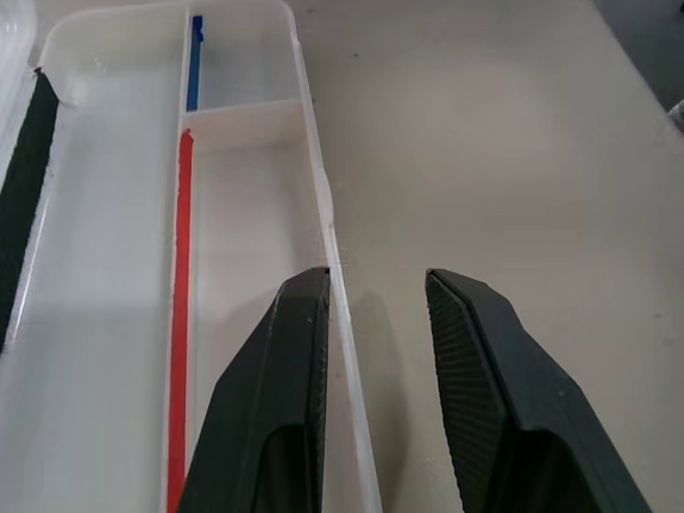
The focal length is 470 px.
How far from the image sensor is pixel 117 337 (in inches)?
4.04

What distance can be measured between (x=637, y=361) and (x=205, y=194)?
0.11 meters

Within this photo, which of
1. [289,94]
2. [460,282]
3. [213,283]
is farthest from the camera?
[289,94]

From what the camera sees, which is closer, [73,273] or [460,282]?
[460,282]

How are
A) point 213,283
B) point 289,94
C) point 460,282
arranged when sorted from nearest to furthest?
point 460,282, point 213,283, point 289,94

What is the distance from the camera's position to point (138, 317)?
0.10 metres

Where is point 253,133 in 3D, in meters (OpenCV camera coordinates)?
(-0.024, -0.033, 0.127)

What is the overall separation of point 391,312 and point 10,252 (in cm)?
8.7

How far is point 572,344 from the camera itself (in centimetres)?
10.1

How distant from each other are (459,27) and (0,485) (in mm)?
173

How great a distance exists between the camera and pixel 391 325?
0.341ft

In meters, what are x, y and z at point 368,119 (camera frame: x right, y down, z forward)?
(0.008, -0.040, 0.138)

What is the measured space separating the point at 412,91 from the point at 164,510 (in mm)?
124

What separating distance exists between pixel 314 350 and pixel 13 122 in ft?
0.35

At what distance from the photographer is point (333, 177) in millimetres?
128

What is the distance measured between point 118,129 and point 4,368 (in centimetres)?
7.0

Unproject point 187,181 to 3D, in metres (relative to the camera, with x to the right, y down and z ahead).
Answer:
(-0.039, -0.019, 0.121)

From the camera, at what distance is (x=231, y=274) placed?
11.1cm

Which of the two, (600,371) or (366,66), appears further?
(366,66)

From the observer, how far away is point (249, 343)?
0.07 metres

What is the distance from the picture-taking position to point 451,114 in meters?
0.14

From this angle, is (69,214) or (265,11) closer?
(69,214)

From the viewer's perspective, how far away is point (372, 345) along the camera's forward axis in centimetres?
10.2
